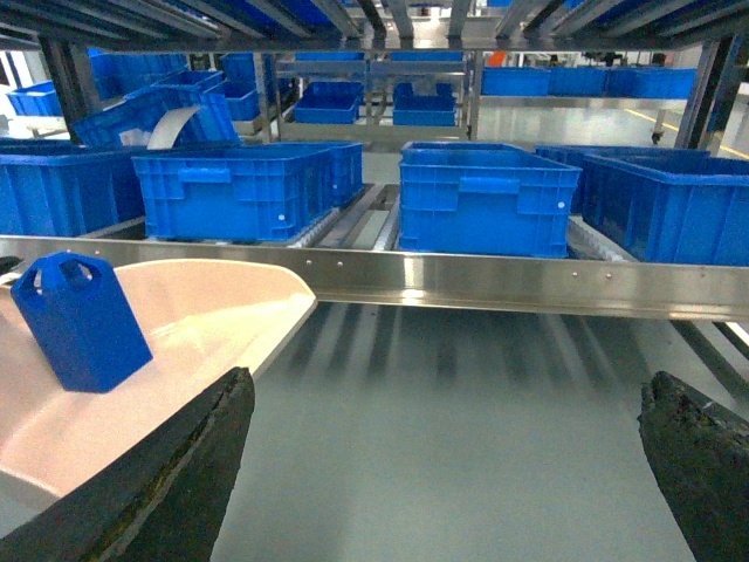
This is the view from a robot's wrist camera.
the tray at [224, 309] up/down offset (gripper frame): 148 mm down
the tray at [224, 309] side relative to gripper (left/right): Left
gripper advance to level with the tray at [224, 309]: 261 mm
